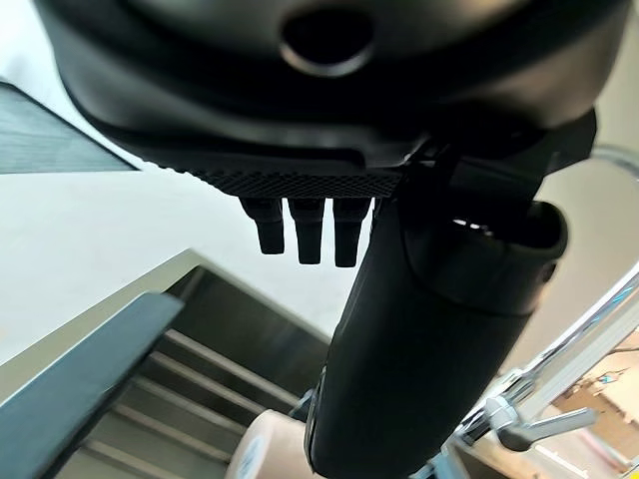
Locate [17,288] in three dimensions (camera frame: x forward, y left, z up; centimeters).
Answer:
(23.5, 24.9, -3.0)

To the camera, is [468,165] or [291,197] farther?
[291,197]

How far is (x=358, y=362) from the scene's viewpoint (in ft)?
0.25

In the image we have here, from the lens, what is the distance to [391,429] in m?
0.08

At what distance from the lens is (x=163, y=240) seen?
0.43 m

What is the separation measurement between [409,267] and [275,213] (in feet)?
0.28

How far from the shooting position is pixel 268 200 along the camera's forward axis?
114mm

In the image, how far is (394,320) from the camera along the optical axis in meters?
0.06

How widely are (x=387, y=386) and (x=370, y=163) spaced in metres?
0.05

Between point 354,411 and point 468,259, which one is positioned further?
point 354,411

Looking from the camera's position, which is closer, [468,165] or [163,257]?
[468,165]

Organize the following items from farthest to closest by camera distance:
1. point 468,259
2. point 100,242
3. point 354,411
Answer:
point 100,242
point 354,411
point 468,259

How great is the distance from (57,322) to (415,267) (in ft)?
0.97

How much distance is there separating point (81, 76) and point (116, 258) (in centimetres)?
36.2

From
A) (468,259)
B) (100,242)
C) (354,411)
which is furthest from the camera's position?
(100,242)

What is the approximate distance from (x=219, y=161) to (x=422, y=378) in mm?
65

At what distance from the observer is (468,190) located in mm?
59

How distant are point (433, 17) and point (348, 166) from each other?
2.8 centimetres

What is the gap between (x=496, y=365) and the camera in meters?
0.07

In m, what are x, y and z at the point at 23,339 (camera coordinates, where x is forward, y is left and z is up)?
(0.207, 0.215, -0.061)

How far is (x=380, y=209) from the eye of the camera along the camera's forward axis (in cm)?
7.3

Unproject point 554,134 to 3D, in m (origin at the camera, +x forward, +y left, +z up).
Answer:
(0.056, -0.041, 0.022)

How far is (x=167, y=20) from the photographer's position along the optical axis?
4.3cm
